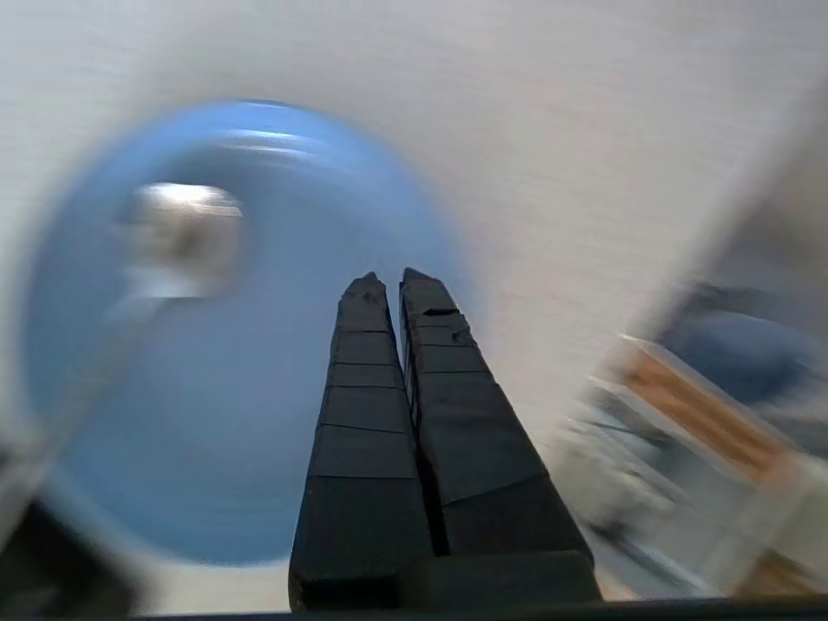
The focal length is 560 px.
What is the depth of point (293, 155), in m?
0.26
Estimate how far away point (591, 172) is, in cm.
25.8
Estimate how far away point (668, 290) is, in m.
0.25
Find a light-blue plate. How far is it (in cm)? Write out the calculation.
Location: (177, 479)
Opposite edges: (67, 521), (357, 130)
Apparent span = √((357 − 67)² + (521 − 130)²) = 487 px
Actual span ≈ 21.7 cm
Depth = focal length × actual span ÷ apparent span = 560 × 21.7 ÷ 487 = 25.0 cm
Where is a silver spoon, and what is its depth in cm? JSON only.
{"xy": [185, 231], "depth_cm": 24.5}
